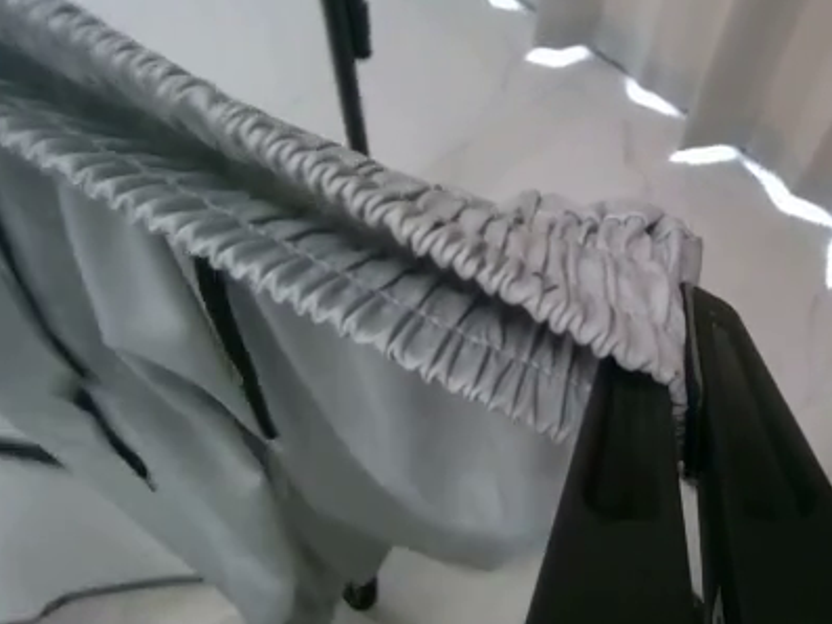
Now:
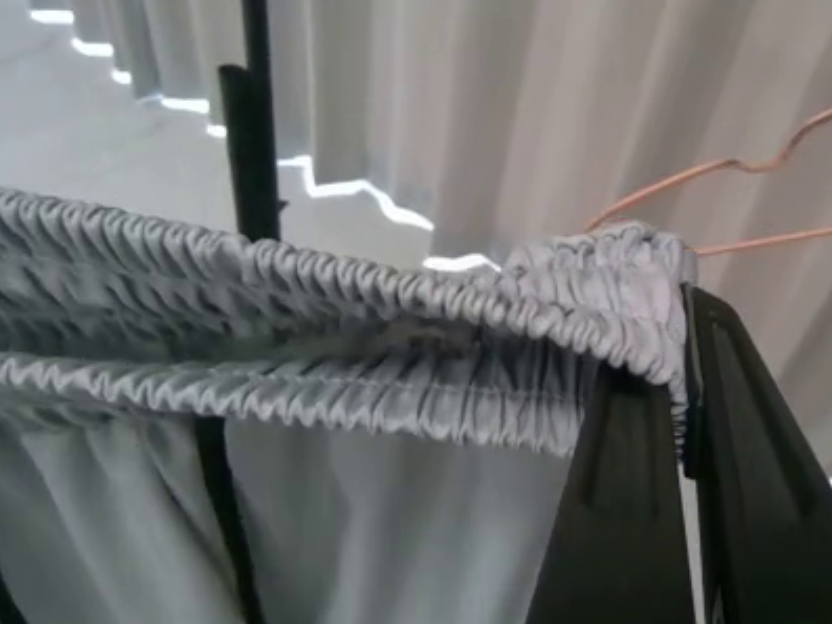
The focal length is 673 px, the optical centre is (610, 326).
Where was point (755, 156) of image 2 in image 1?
out of view
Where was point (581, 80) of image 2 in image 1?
out of view
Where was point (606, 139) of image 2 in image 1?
out of view
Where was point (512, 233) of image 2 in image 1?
[620, 15]
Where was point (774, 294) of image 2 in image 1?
out of view
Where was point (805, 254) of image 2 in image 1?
out of view
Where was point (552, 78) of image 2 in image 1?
out of view
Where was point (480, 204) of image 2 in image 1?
out of view
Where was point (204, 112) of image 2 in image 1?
out of view
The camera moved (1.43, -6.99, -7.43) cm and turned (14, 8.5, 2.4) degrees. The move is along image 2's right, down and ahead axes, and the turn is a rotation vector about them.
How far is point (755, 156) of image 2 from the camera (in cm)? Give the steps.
Match in image 1: out of view, so can't triangulate
Depth ≈ 112.9 cm
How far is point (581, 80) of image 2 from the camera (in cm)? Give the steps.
Match in image 1: out of view, so can't triangulate
Depth ≈ 122.9 cm
